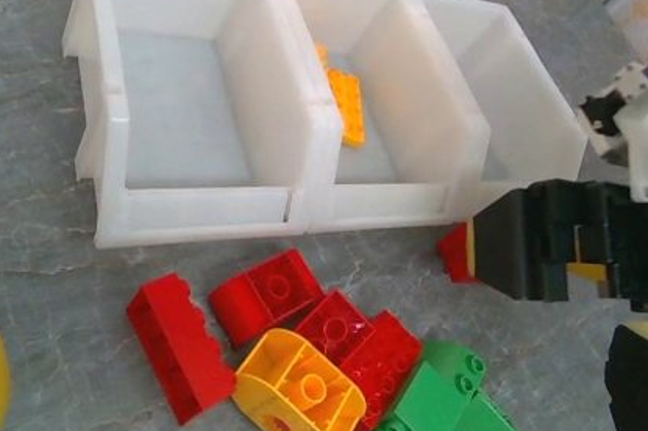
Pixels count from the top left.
If this image were mirrored top-to-bottom, would the orange-yellow brick near [350, 92] then be to the left or right of the red lego near [197, 381]? Right.
Someone told to hand over the right one of the orange-yellow brick near [350, 92] and the red lego near [197, 381], as seen in this photo, gives the orange-yellow brick near [350, 92]. Was that wrong? No.
In pixel coordinates with the origin at the top-left and y increasing downward, which has the larger y value: the orange-yellow brick near [350, 92] or the red lego near [197, 381]? The red lego.
